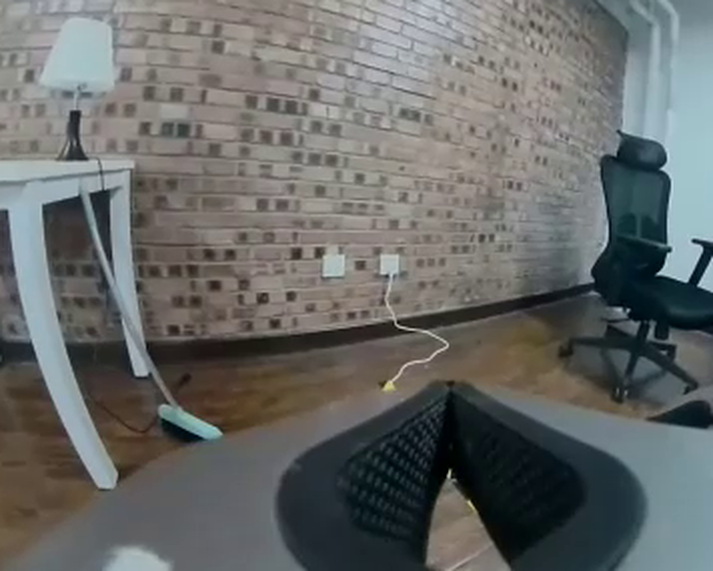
Please tell me whether the spot at pixel [507, 247] or the spot at pixel [623, 263] is farther from the camera. Return JSON. -> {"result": "spot at pixel [507, 247]"}
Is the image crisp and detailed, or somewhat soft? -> The image is somewhat soft, with fine details blurred.
From this vantage point, how far off is the spot at pixel [675, 241] in cm? Return JSON. -> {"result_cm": 133.9}
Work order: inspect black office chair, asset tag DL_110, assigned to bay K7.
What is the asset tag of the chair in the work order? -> DL_110
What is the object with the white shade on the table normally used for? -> Lighting a room
Where along the depth axis is the office chair located at [657, 261], counting from the camera in cm? Return JSON. -> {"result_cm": 101.6}
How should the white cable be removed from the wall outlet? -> Grip the plug, not the cord
Compare the spot at pixel [309, 323] with the spot at pixel [251, 421]: which one is closer to the camera? Return JSON. -> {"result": "spot at pixel [251, 421]"}
